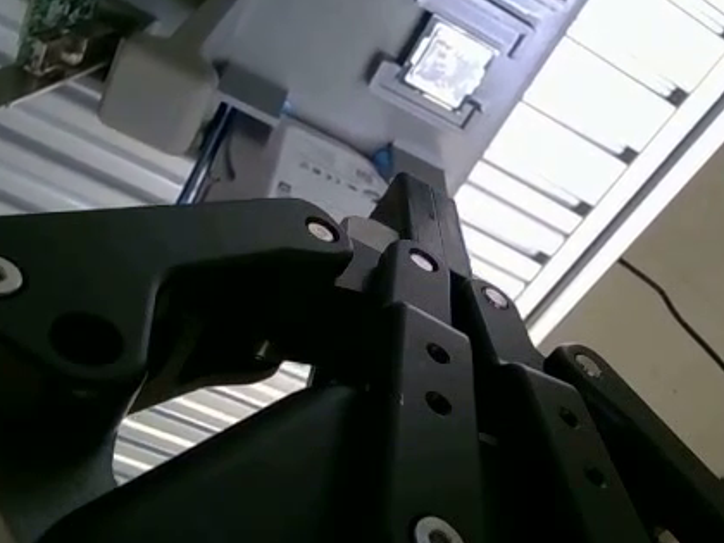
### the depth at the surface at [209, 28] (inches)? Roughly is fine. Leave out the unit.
9

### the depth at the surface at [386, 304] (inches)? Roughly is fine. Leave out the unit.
4

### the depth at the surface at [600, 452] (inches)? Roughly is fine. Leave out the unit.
4

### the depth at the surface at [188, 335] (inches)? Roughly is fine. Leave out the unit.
4

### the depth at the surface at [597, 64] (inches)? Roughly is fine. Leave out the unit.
13

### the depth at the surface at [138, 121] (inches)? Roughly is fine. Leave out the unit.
8

